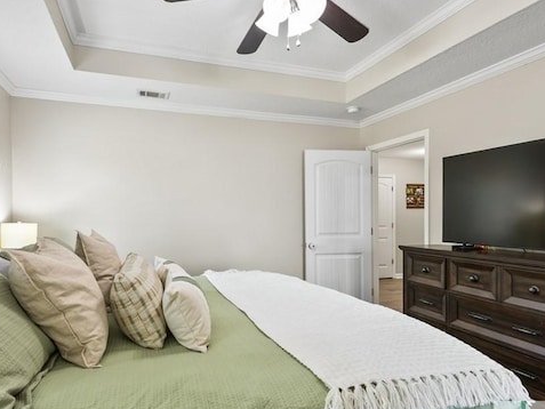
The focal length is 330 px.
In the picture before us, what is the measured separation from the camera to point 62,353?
104cm

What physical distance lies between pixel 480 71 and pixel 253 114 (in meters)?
2.10

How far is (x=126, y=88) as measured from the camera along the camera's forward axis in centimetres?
294

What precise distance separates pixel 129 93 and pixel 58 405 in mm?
2849

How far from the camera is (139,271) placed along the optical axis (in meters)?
1.33

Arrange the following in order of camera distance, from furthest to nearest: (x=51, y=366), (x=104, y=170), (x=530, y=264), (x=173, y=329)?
(x=104, y=170)
(x=530, y=264)
(x=173, y=329)
(x=51, y=366)

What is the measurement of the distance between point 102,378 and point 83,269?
445 millimetres

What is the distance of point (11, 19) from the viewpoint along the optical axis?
1.86 meters

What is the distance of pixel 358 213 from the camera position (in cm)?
402

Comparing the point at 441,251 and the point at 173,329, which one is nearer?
the point at 173,329

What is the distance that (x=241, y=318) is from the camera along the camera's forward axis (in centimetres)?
156

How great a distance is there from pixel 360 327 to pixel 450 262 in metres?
1.43

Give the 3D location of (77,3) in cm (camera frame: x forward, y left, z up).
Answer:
(214, 132, 135)

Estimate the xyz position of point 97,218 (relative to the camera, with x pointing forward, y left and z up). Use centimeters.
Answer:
(314, 173, -14)

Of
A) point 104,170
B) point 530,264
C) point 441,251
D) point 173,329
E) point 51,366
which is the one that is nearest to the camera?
point 51,366

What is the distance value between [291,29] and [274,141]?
2033 millimetres

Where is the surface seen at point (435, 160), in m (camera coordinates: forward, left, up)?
(3.24, -1.51, 0.41)

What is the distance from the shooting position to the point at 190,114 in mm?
3530

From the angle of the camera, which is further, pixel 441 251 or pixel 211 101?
pixel 211 101

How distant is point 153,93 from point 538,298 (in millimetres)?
3245

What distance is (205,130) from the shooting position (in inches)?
141

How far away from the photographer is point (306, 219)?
12.8 ft
